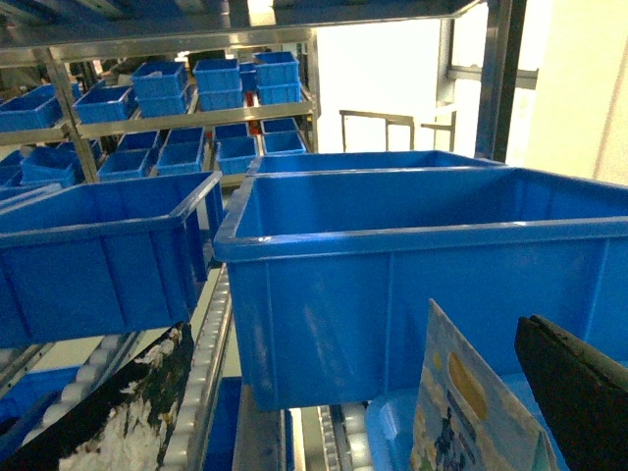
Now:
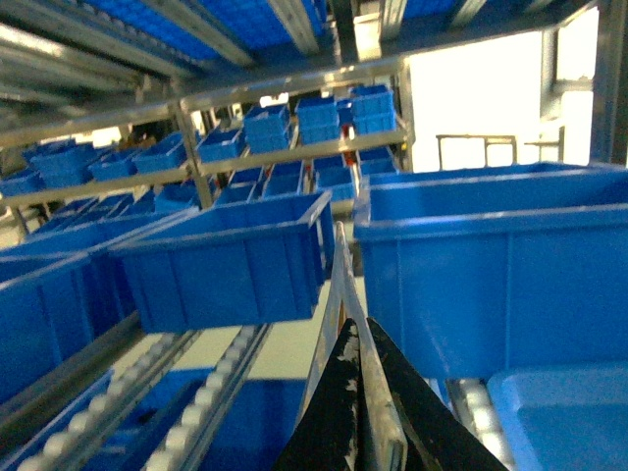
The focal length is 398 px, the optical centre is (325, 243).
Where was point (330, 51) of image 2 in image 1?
[216, 11]
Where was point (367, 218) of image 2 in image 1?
[232, 231]
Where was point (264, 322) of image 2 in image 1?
[132, 330]
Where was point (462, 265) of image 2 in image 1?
[340, 287]
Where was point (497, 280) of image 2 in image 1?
[378, 302]
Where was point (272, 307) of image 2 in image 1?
[140, 314]
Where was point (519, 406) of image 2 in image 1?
[396, 434]
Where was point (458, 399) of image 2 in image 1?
[337, 422]
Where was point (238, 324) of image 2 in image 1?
[100, 334]
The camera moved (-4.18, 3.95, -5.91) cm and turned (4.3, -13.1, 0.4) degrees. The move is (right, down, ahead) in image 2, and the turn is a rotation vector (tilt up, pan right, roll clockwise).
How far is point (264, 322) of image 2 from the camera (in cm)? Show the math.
Match in image 1: (132, 330)
Lens distortion: small
With the camera's turn undone = (132, 330) rotated by (-4.3, 13.1, -0.4) degrees = (233, 355)
Disparity in y = 355 - 322 = 33 px
Pixels from centre = 355 - 243 = 112 px
Depth = (focal length · move down - pixels from centre · move ahead) / disparity = (398 · 3.95 - 112 · (-5.91)) / 33 = (1572.1 - (-661.92)) / 33 = 2234.02 / 33 = 67.7 cm
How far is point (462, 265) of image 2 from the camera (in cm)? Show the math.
Match in image 1: (340, 287)
Lens distortion: small
With the camera's turn undone = (340, 287) rotated by (-4.3, 13.1, -0.4) degrees = (435, 319)
Disparity in y = 319 - 265 = 54 px
Pixels from centre = 319 - 243 = 76 px
Depth = (focal length · move down - pixels from centre · move ahead) / disparity = (398 · 3.95 - 76 · (-5.91)) / 54 = (1572.1 - (-449.16)) / 54 = 2021.26 / 54 = 37.4 cm
